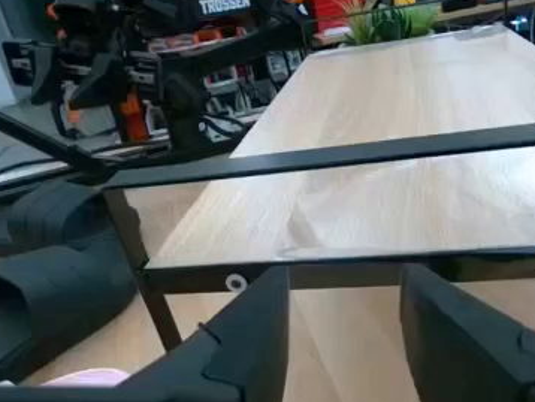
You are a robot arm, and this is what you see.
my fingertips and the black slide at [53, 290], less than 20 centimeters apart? no
